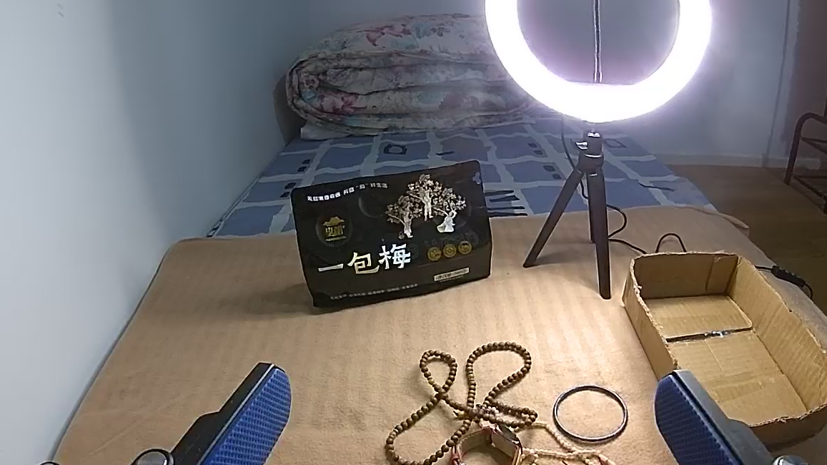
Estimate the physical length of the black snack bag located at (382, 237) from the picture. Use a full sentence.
The maximum extent of the black snack bag located at (382, 237) is roughly 235 mm.

